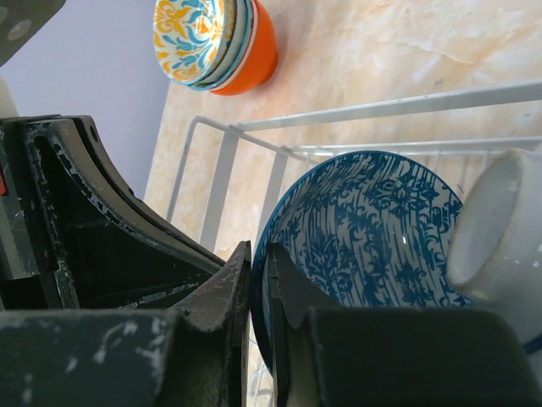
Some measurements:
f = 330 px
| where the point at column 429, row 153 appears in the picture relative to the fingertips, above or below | above |
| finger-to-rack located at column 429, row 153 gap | 16.1cm |
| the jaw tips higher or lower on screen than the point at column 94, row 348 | higher |
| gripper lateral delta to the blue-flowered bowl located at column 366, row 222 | right: 5.5cm |
